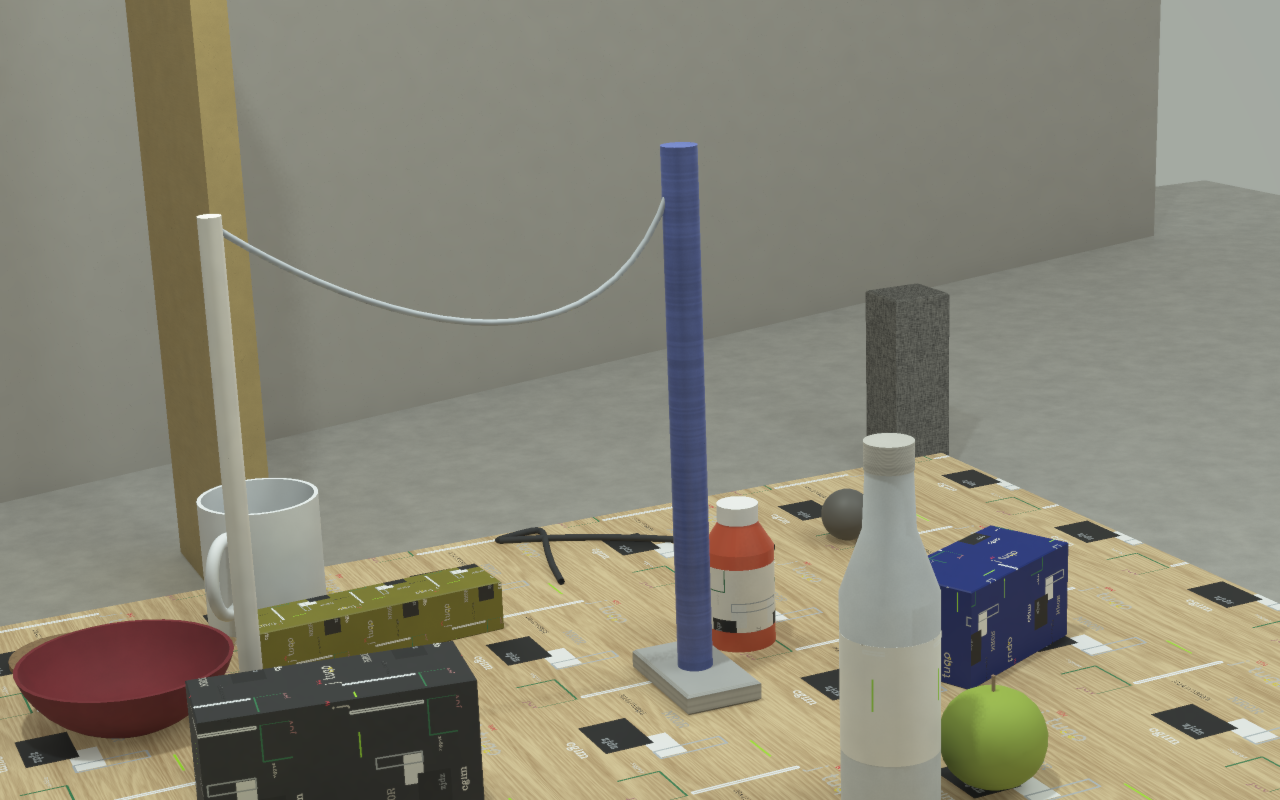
Checking: how far is the box at (998, 601) from my camera right now? (Unit: m)
approx. 1.43 m
How far away from the viewer does the bowl at (121, 675) sit? (Unit: m)
approx. 1.47 m
Of pixel (451, 580) and pixel (5, 500), which lies nearer to the camera?
pixel (451, 580)
Which would the camera see as farther away: the ball at (843, 514) or pixel (626, 112)?
pixel (626, 112)
how far the box at (998, 601) from pixel (224, 494)
(Unit: m)
approx. 0.53 m
What distance separates pixel (404, 713) from the camera? (Unit: m)
approx. 1.22 m
From the camera's point of view, which is nearer: pixel (27, 612) or pixel (127, 229)?
pixel (27, 612)
